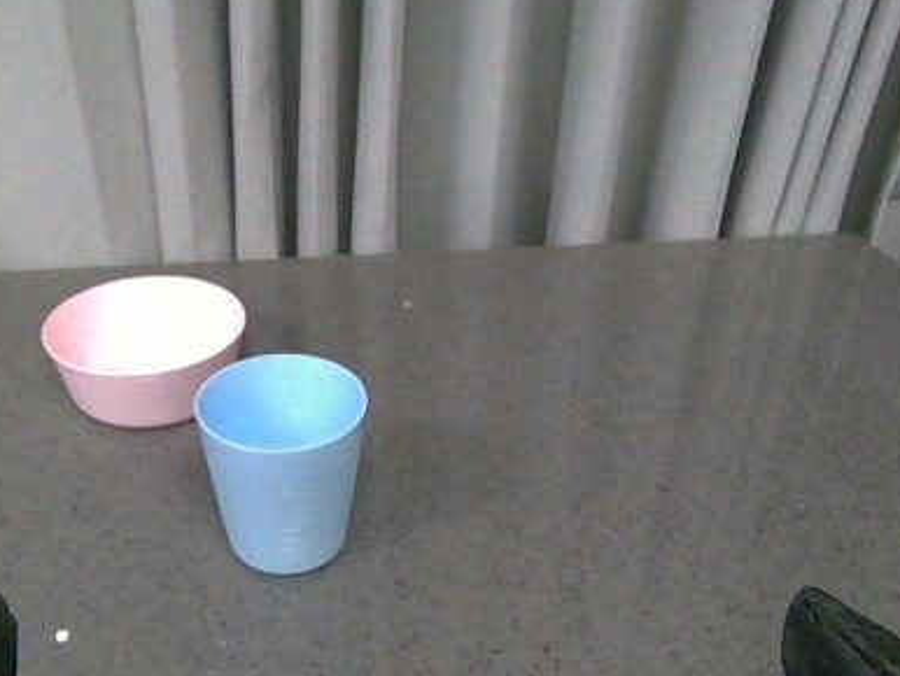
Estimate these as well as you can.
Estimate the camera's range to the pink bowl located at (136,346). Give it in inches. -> 23
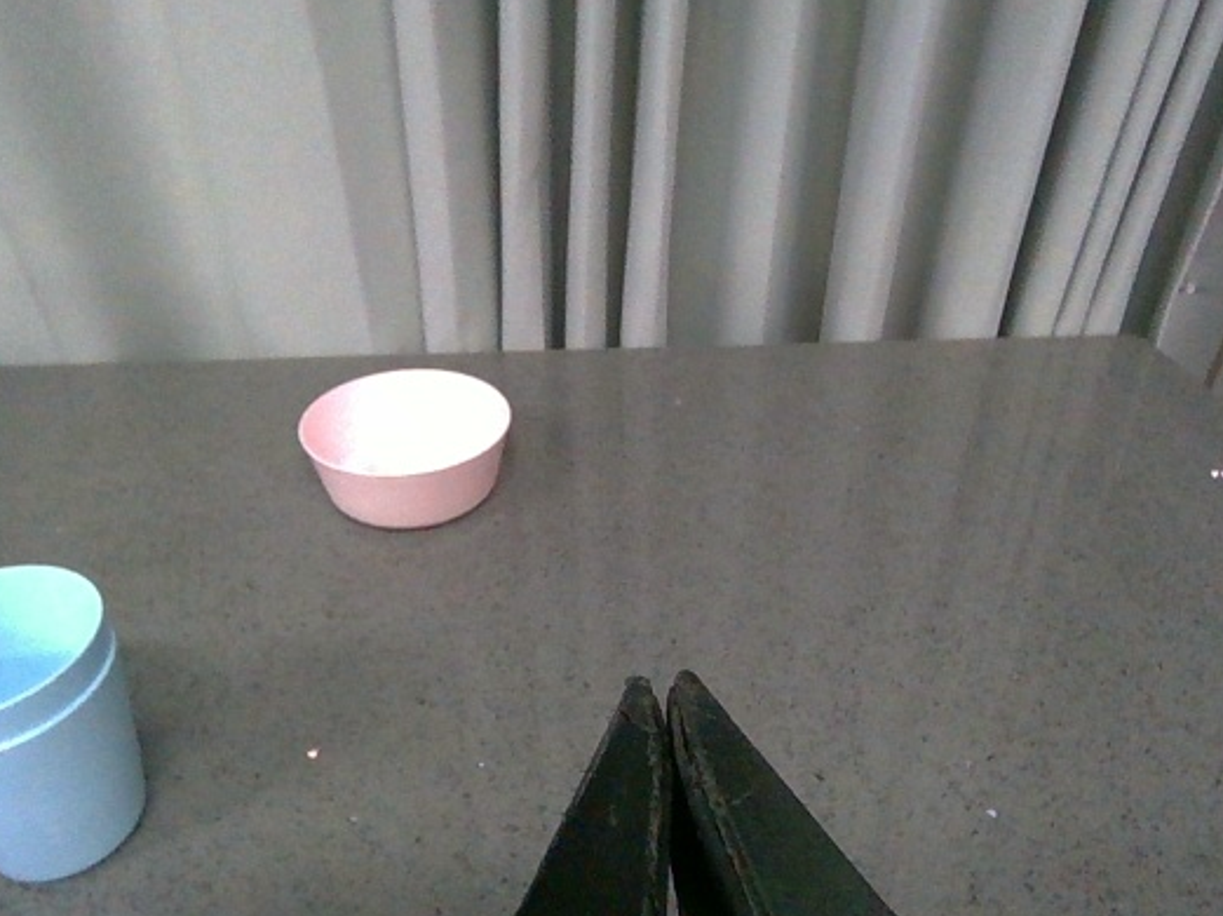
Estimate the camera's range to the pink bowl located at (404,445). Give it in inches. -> 23
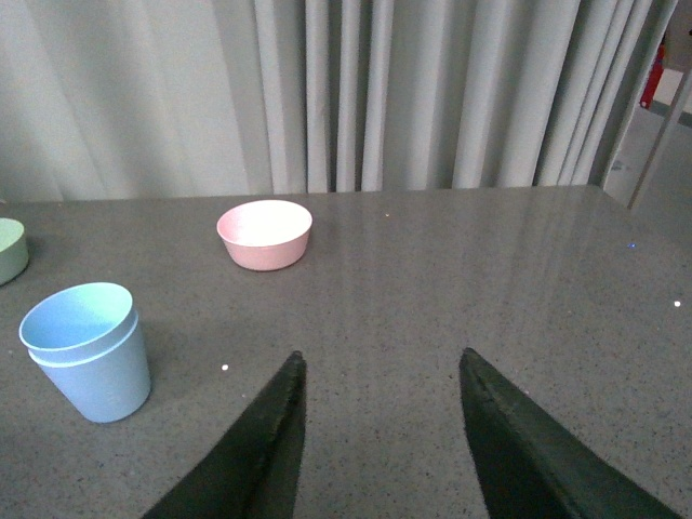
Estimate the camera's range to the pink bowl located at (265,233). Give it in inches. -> 23
